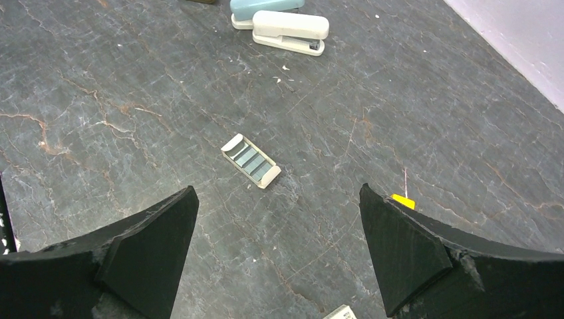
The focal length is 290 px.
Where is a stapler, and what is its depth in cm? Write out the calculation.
Location: (294, 32)
Edge pixels: (253, 25), (325, 37)
Apparent size = √((325 − 253)² + (37 − 25)²) = 73 px
Actual size ≈ 10.0 cm
Distance = focal length × actual size ÷ apparent size = 290 × 10.0 ÷ 73 = 39.7 cm
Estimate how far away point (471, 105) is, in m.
0.418
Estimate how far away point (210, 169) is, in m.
0.328
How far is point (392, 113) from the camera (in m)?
0.393
